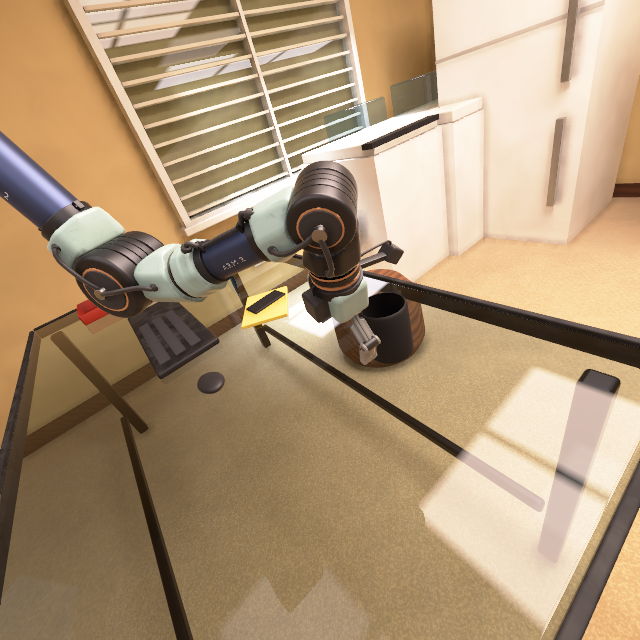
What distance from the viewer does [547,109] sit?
183.4 cm

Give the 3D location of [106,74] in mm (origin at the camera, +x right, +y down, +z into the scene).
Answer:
(-1065, -1225, 1572)

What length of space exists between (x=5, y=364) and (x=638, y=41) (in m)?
4.086

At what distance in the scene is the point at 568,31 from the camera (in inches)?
62.07

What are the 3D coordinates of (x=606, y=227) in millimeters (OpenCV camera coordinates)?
(1978, -639, 2174)

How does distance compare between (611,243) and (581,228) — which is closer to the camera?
(611,243)

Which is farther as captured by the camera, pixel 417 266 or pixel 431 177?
pixel 417 266

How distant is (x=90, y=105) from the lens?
1.644 meters

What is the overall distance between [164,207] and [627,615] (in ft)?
8.372

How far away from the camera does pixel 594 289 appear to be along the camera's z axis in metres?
1.714

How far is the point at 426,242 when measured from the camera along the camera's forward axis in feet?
7.384

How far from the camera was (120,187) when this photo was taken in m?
1.820

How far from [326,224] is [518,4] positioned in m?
2.381

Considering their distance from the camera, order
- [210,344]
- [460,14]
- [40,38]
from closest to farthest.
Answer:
[210,344], [40,38], [460,14]

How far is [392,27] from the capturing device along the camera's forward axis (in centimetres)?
260.3

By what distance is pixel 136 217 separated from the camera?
1.909 m

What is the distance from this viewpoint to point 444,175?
215.4cm

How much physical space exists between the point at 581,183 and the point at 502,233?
0.541 m

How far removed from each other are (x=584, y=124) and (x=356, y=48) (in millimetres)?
1635

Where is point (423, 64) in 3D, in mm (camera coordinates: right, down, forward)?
(958, -2366, 2917)

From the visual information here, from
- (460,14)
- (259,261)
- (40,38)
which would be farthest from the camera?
(460,14)

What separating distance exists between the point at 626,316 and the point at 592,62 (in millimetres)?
1301

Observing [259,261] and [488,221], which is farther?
[488,221]
